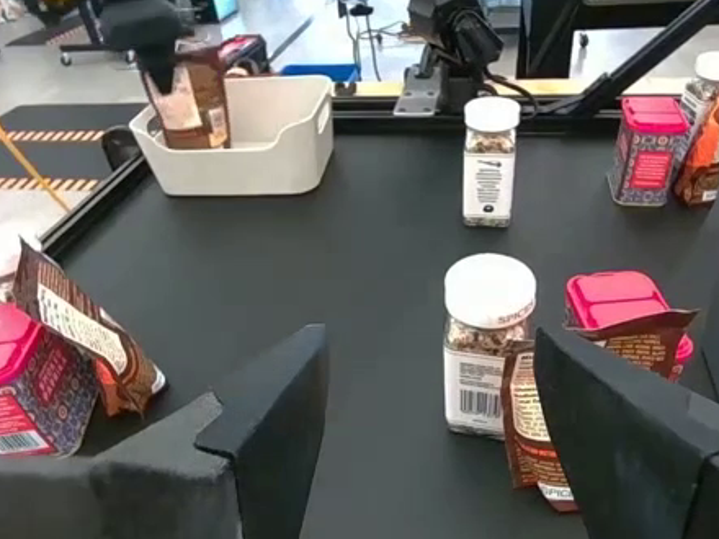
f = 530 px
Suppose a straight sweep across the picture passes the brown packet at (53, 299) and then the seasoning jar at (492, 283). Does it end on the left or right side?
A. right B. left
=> A. right
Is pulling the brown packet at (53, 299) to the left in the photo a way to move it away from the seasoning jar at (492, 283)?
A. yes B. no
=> A. yes
